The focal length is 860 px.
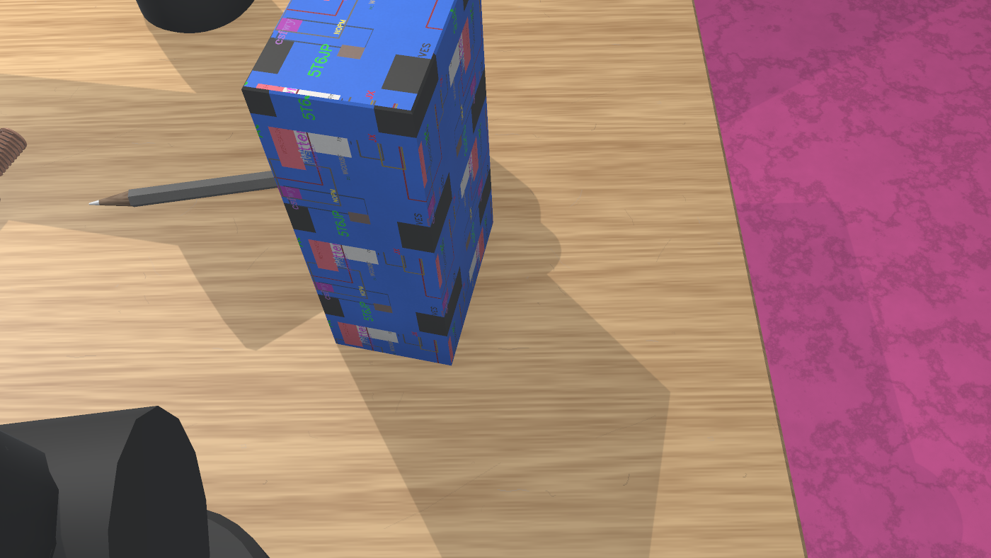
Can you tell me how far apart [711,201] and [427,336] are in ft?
0.581

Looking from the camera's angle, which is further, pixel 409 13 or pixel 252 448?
pixel 252 448

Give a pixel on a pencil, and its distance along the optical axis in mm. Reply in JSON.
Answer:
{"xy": [191, 190], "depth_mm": 466}

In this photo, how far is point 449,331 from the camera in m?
0.391

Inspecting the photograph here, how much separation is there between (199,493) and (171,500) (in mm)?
26

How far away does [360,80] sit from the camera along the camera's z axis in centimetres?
27.9

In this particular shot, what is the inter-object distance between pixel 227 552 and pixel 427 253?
138 mm

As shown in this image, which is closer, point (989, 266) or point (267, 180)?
point (267, 180)

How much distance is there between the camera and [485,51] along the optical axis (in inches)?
20.99

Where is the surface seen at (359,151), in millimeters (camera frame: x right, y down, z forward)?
(-46, -43, 292)

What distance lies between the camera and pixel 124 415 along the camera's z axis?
23.5cm

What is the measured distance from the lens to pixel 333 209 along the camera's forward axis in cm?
32.4

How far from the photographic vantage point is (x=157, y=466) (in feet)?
0.781

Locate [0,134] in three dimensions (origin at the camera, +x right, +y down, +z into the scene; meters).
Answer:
(-0.275, -0.080, 0.477)

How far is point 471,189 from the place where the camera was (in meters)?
0.385

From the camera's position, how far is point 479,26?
1.127 feet

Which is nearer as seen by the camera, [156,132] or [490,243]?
[490,243]

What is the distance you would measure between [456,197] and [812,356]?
3.646 feet
